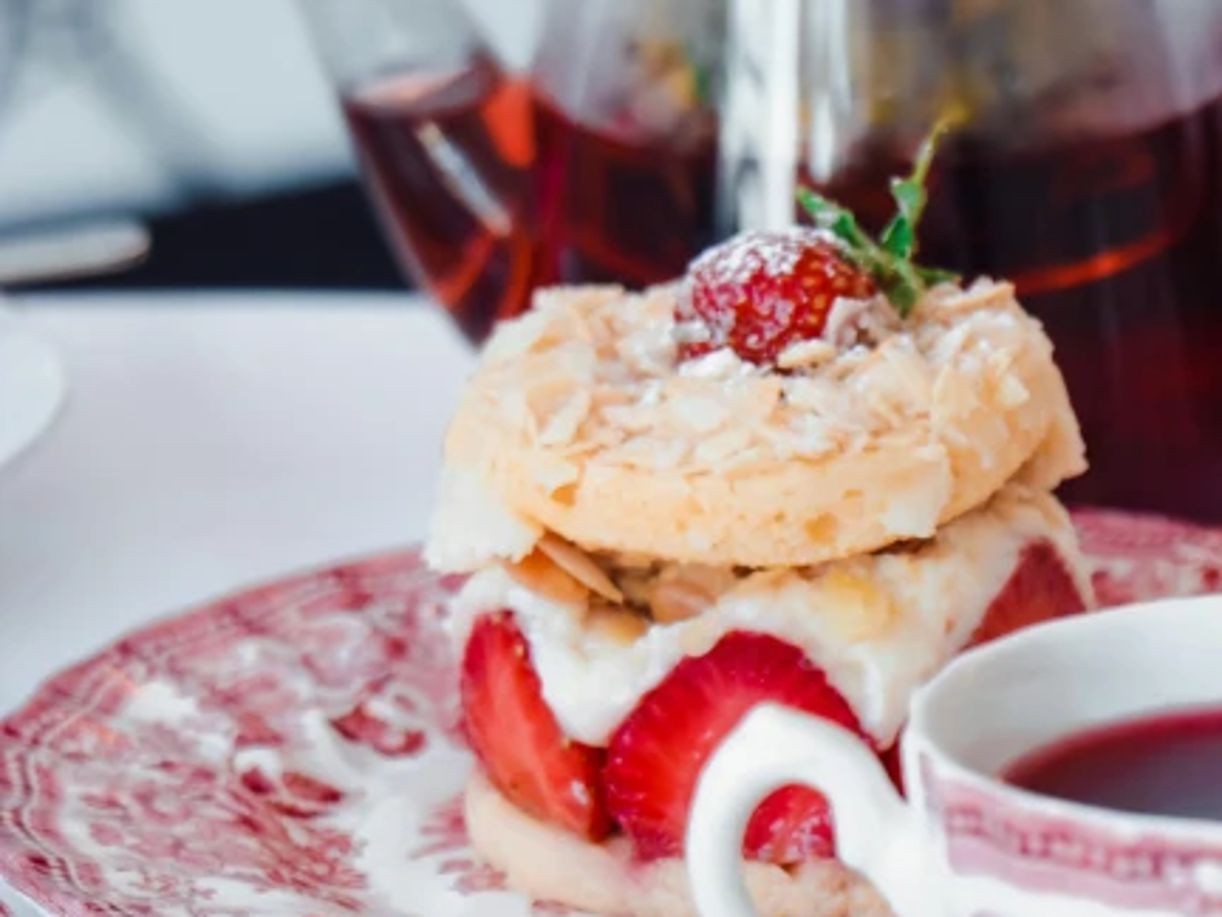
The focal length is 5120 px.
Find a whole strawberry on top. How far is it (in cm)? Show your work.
Pixel: (804, 275)
Endpoints: (677, 335), (926, 202)
Apparent size = sqrt((926 - 677)^2 + (335 - 202)^2) = 282 px
Physical size ≈ 3.6 cm
Distance from the camera = focal length * physical size / apparent size = 5120 * 3.6 / 282 = 65.4 cm
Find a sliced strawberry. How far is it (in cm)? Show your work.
Pixel: (697, 734)
Endpoints: (623, 827), (818, 669)
Apparent size = sqrt((818 - 623)^2 + (827 - 669)^2) = 251 px
Physical size ≈ 3.2 cm
Distance from the camera = focal length * physical size / apparent size = 5120 * 3.2 / 251 = 65.3 cm
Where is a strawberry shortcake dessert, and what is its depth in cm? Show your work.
Pixel: (734, 544)
Endpoints: (485, 856), (949, 278)
Apparent size = sqrt((949 - 485)^2 + (856 - 278)^2) = 741 px
Physical size ≈ 9.4 cm
Distance from the camera = focal length * physical size / apparent size = 5120 * 9.4 / 741 = 65.0 cm
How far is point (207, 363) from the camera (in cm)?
89.3
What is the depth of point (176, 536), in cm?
80.0
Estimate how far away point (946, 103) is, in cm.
74.4
